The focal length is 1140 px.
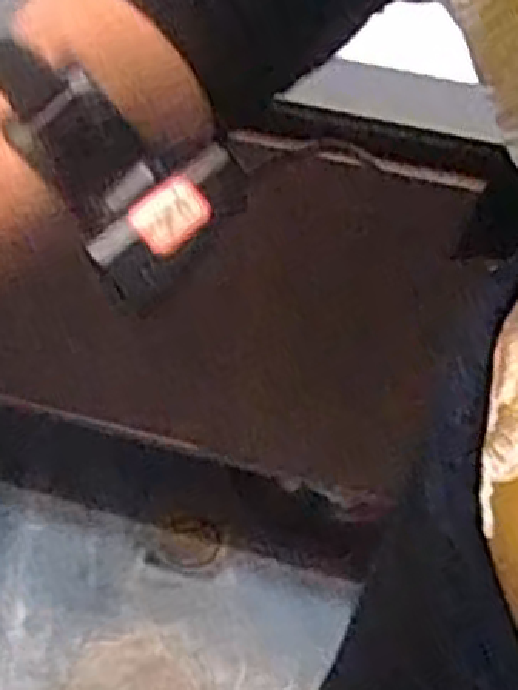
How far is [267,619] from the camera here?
139.3 cm

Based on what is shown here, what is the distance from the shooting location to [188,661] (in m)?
1.36

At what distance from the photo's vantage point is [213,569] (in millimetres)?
1443

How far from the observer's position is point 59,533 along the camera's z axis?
1478mm

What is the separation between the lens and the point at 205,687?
1345 millimetres

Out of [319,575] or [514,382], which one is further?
[319,575]

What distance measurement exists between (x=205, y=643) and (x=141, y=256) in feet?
3.42

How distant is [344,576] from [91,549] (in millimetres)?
326

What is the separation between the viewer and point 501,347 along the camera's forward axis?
44.7 cm

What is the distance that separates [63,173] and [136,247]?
1.46 inches

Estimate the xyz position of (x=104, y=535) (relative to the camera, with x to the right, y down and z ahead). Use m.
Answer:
(-0.202, 0.248, 1.482)

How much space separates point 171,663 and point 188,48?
1.07m

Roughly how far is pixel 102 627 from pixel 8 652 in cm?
11.5

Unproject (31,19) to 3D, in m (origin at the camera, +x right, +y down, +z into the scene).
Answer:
(-0.079, -0.113, 0.391)

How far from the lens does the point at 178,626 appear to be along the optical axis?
1390 millimetres

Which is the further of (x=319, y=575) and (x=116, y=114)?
(x=319, y=575)

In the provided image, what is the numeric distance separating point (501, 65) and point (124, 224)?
0.756ft

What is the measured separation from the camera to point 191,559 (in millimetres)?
1456

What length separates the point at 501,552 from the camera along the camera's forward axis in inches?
16.42

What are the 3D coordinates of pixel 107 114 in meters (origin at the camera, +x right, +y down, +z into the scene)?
(-0.055, -0.084, 0.413)
